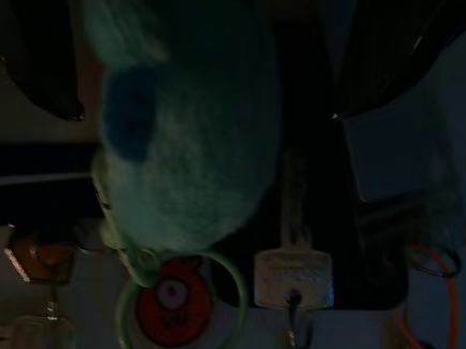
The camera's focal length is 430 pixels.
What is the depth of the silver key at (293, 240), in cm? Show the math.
Physical size ~ 4.5 cm
Endpoints: (293, 150), (293, 292)
Size in pixels = 292 - 150 = 142 px
Distance from the camera = focal length * physical size / size in pixels = 430 * 4.5 / 142 = 13.6 cm
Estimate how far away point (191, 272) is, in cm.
12.8
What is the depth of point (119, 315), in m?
0.119
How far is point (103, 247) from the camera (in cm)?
12.3
